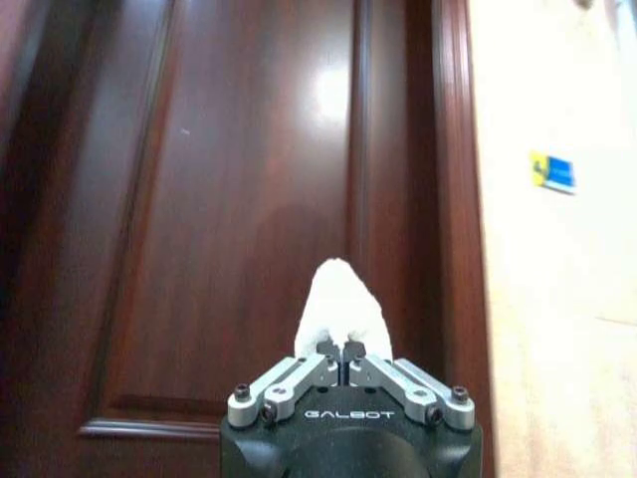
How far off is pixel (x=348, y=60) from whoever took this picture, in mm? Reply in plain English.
The distance between the lens and pixel (x=348, y=60) is 740 millimetres.

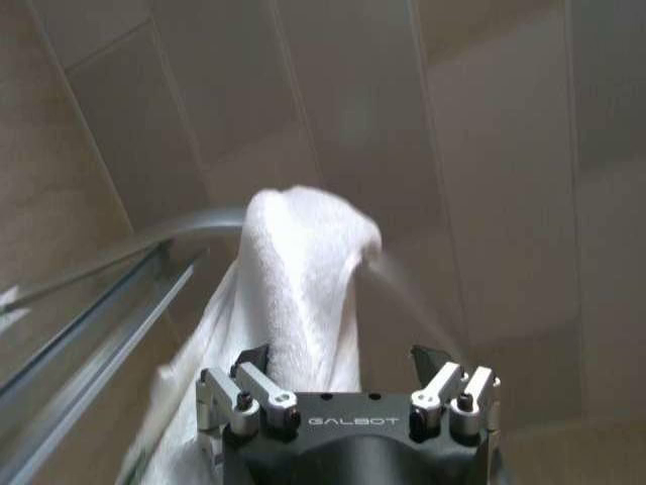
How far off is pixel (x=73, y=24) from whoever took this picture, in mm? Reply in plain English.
The distance between the lens and pixel (x=73, y=24) is 793 millimetres.

